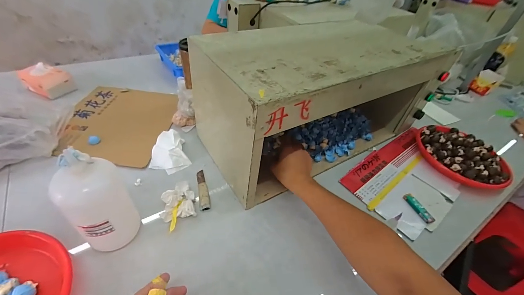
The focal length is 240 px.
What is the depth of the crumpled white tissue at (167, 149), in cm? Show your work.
Endpoints: (170, 129), (170, 174)
Actual size ≈ 11.9 cm
Apparent size = 174 - 129 = 45 px
Distance = focal length * actual size / apparent size = 240 * 11.9 / 45 = 63.5 cm
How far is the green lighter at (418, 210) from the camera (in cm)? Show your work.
Endpoints: (406, 194), (431, 222)
Actual size ≈ 9.3 cm
Apparent size = sqrt((431 - 406)^2 + (222 - 194)^2) = 38 px
Distance = focal length * actual size / apparent size = 240 * 9.3 / 38 = 58.7 cm
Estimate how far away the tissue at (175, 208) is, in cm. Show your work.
Endpoints: (160, 216), (194, 194)
Actual size ≈ 8.8 cm
Apparent size = sqrt((194 - 160)^2 + (216 - 194)^2) = 40 px
Distance = focal length * actual size / apparent size = 240 * 8.8 / 40 = 52.8 cm
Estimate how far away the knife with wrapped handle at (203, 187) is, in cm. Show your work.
Endpoints: (201, 169), (205, 210)
Actual size ≈ 9.7 cm
Apparent size = sqrt((205 - 201)^2 + (210 - 169)^2) = 41 px
Distance = focal length * actual size / apparent size = 240 * 9.7 / 41 = 56.8 cm
